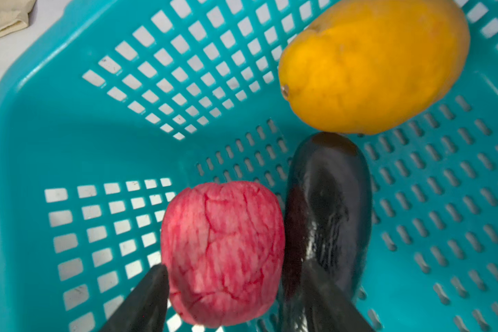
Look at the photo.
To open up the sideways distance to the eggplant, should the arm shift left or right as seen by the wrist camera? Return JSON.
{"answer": "left"}

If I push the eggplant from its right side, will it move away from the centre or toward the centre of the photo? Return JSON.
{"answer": "toward the centre"}

